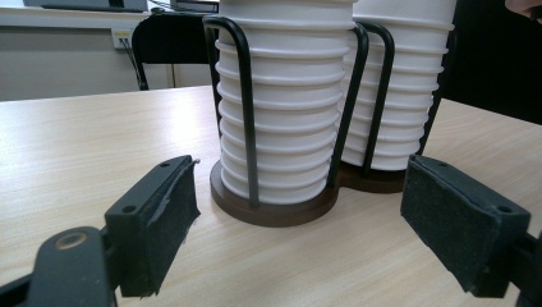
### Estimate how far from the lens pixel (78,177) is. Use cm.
23.2 cm

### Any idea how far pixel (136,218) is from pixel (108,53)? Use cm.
154.1 cm

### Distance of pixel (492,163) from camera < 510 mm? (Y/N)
Y

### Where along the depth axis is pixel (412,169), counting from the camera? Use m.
0.092 m

